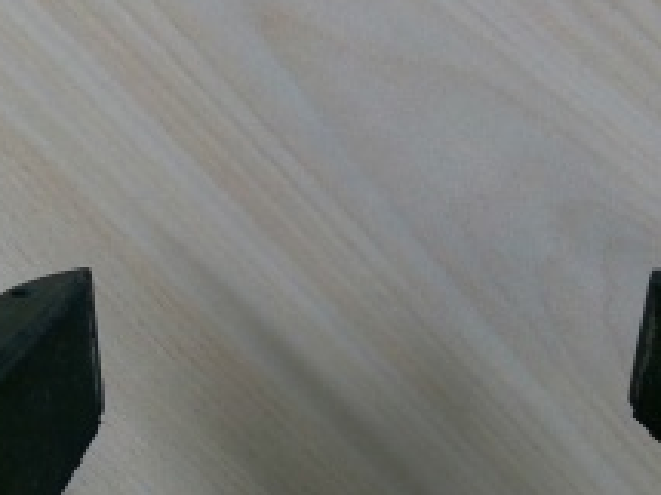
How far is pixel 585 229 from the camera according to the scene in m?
0.140

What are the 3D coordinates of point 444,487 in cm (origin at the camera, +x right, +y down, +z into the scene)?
(2.2, 4.6, 12.9)

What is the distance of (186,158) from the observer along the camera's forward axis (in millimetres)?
134

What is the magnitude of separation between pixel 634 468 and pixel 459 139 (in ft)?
0.245

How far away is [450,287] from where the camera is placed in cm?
13.5

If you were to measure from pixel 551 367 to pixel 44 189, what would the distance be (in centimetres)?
10.7

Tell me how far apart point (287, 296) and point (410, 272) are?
0.025 meters

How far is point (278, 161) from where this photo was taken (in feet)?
0.444

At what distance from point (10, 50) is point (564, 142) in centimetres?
11.5

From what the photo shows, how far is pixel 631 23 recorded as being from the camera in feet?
0.483

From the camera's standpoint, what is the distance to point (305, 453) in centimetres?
12.8

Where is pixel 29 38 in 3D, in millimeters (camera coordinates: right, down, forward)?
(-61, -43, 134)

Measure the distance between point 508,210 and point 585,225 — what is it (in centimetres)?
1.6

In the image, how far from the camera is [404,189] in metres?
0.137

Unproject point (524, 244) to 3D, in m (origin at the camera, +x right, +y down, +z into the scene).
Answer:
(0.039, -0.001, 0.138)

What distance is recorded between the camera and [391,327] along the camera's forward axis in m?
0.133

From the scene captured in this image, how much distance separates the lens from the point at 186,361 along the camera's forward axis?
0.128 m

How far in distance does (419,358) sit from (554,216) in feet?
0.134
